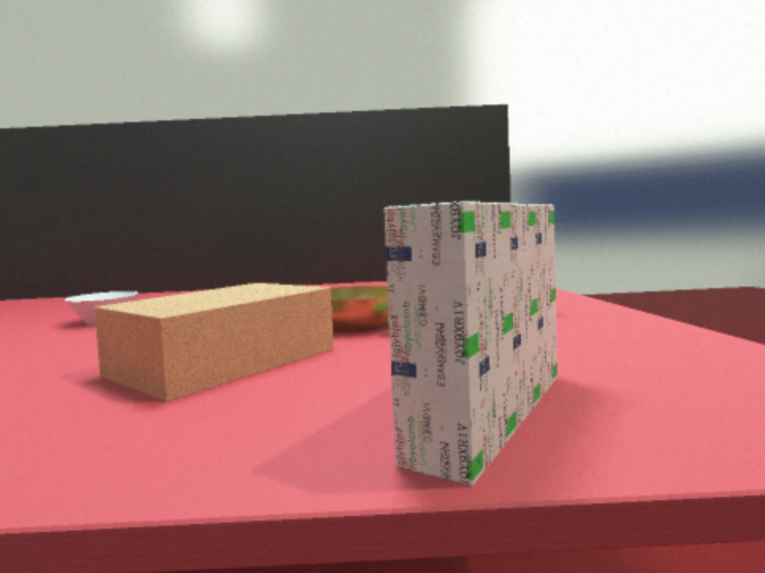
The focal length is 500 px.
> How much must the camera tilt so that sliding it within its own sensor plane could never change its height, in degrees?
83 degrees
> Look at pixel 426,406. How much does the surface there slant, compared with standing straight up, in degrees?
0 degrees
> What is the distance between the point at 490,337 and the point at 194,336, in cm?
30.0 cm
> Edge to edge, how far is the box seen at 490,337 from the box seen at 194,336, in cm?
22.2 cm
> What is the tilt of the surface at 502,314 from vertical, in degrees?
0 degrees
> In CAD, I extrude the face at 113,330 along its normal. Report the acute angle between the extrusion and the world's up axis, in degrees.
90 degrees
